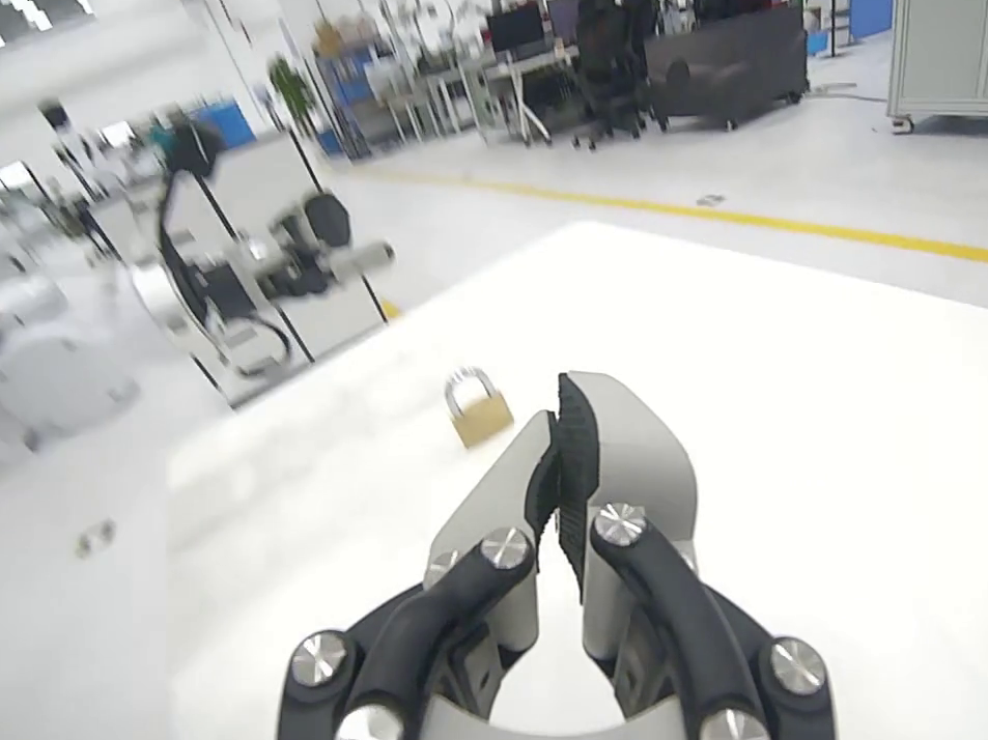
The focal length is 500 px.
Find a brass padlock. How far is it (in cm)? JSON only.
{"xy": [477, 422], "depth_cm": 38.8}
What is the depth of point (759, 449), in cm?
30.1
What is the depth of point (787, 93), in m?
3.524
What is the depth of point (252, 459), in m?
0.487
